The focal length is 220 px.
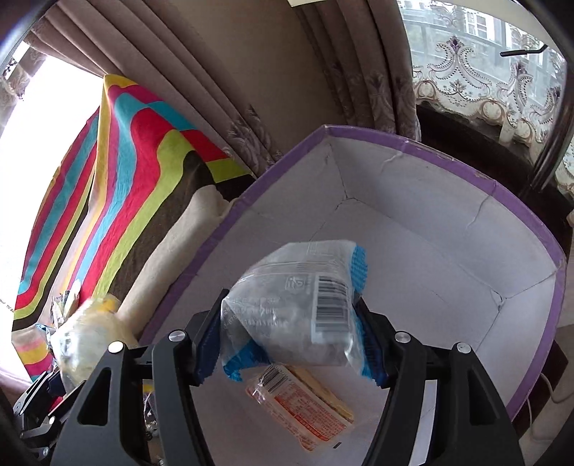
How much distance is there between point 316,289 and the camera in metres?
0.09

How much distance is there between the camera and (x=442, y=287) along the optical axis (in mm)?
183

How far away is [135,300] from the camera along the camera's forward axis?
155 millimetres

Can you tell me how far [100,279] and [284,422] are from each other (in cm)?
27.3

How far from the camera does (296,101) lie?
0.61m

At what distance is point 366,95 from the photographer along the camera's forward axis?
1.712 ft

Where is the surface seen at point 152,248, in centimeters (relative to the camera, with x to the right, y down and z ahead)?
(-12.0, 0.9, 16.9)

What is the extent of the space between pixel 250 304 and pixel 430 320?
188mm

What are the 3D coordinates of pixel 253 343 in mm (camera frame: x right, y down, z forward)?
(-14, 43, 83)

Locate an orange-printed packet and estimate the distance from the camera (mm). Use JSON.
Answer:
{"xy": [301, 409], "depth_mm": 152}

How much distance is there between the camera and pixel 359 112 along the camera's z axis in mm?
630

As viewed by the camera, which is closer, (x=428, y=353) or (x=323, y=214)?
(x=428, y=353)

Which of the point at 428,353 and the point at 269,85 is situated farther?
the point at 269,85

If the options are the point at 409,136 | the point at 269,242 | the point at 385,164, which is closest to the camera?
the point at 385,164

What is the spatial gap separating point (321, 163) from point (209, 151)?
0.729 ft

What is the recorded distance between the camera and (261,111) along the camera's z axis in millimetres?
558

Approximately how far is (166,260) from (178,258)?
0.01m

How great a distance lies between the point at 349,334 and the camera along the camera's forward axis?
75mm
